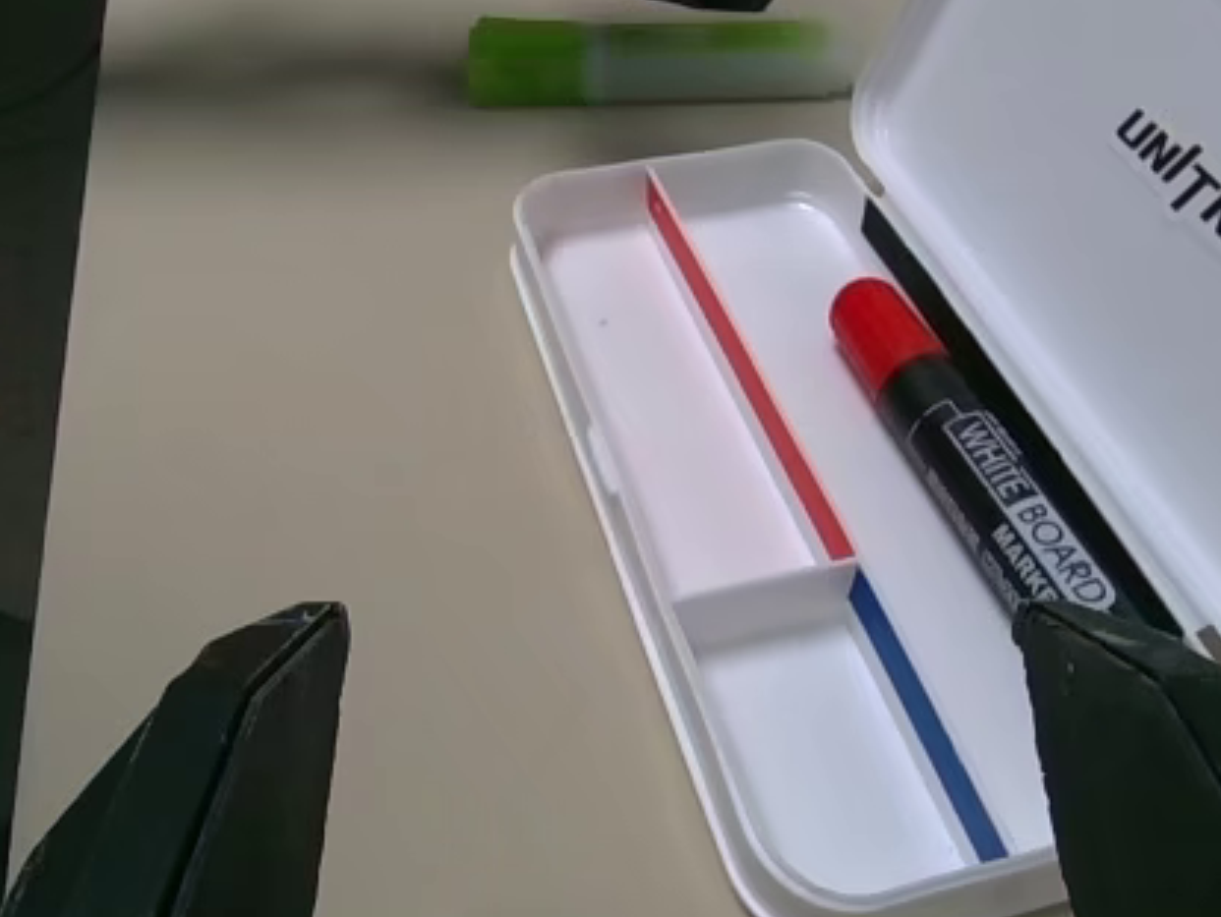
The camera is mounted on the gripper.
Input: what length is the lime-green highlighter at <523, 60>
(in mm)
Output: 110 mm
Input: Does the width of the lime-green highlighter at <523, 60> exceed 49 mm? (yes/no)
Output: no
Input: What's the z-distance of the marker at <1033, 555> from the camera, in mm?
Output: 204 mm
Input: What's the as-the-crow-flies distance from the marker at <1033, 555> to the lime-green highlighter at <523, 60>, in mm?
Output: 210 mm
